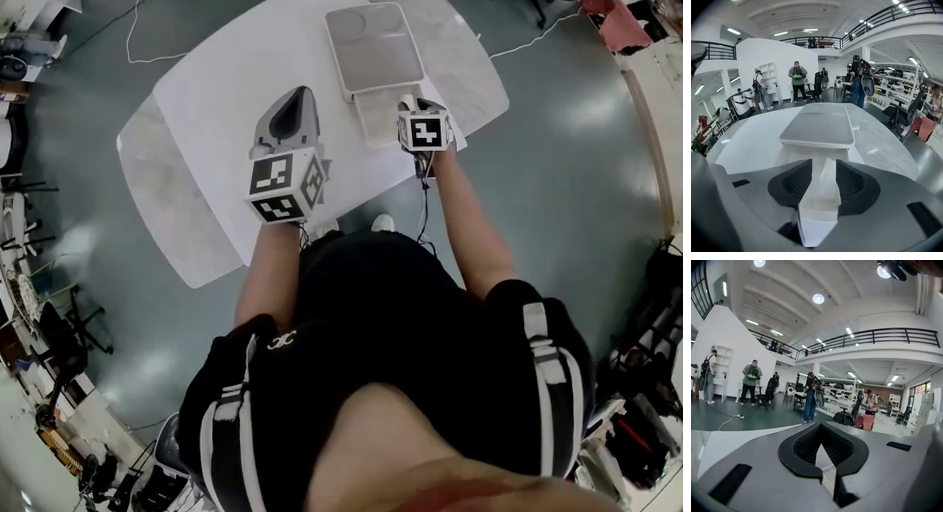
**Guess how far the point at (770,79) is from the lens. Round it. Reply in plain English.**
273 centimeters, roughly.

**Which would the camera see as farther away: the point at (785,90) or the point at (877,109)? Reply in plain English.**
It's the point at (785,90).

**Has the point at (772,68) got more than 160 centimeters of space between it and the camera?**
yes

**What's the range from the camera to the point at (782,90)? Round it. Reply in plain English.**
310 centimeters, roughly.

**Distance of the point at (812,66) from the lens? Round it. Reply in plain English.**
The camera is 275 centimeters from the point at (812,66).

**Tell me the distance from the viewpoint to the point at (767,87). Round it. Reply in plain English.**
Depth: 286 centimeters.

